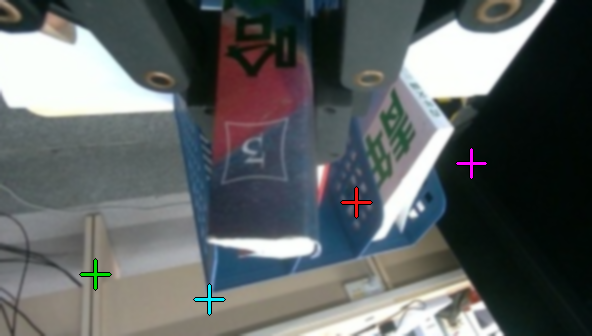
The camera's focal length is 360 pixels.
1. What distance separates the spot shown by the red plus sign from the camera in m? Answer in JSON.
{"result_m": 0.40}
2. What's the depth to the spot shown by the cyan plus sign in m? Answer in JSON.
{"result_m": 1.47}
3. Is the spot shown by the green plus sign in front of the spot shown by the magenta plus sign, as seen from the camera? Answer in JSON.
{"result": true}
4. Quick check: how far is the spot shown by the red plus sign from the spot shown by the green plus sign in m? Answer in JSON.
{"result_m": 1.42}
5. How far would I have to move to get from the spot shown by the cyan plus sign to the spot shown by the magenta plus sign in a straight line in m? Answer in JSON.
{"result_m": 1.36}
